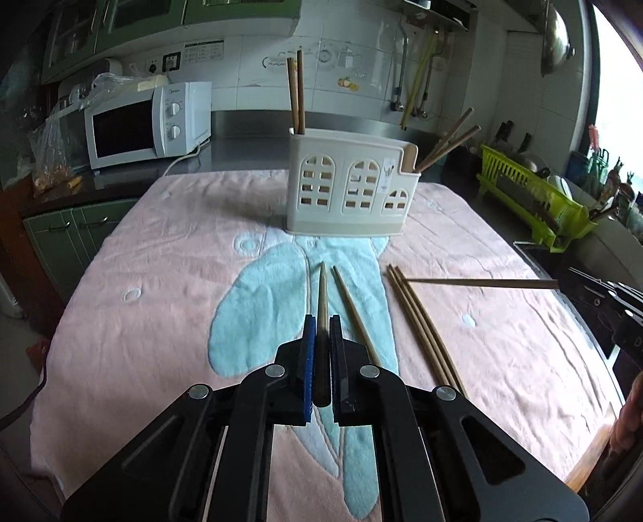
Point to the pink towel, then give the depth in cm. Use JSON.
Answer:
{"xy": [168, 281], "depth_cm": 25.0}

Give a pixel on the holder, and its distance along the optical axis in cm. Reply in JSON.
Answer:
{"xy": [347, 189], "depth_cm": 32.5}

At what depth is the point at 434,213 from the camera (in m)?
0.49

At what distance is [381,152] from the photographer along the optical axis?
297 millimetres

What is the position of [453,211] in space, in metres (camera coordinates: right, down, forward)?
(0.308, -0.115, 0.527)

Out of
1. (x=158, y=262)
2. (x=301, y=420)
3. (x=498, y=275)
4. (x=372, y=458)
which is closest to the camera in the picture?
(x=301, y=420)

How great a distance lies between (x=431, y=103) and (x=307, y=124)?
0.64 metres

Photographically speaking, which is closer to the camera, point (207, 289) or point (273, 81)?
point (207, 289)

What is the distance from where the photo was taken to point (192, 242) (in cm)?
31.3

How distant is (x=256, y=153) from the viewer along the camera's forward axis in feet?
2.35

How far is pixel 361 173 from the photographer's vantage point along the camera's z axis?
313 mm

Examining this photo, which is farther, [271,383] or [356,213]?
[356,213]

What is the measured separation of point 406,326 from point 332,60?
42.78 inches

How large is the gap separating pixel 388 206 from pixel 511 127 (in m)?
1.07

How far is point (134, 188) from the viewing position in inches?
20.07

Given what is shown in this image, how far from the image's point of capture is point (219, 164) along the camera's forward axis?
61.1 cm

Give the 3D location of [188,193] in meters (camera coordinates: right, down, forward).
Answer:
(-0.269, -0.131, 0.427)

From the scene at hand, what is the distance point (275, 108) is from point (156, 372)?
106.8 cm

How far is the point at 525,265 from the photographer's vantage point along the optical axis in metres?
0.39
